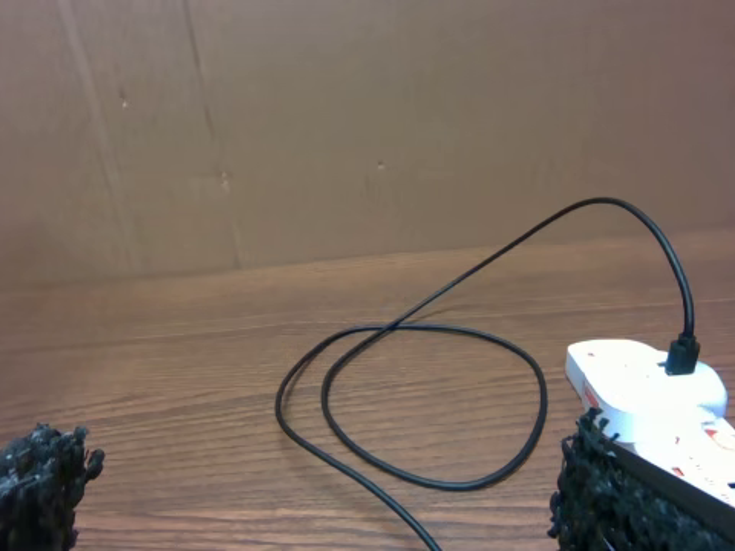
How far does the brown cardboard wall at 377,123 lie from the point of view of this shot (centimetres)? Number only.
58.0
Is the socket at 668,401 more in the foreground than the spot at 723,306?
Yes.
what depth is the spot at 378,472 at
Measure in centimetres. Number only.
33.0
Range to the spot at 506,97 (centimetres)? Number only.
57.0
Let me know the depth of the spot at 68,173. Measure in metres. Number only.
0.597
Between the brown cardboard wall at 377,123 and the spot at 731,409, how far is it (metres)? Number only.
0.421
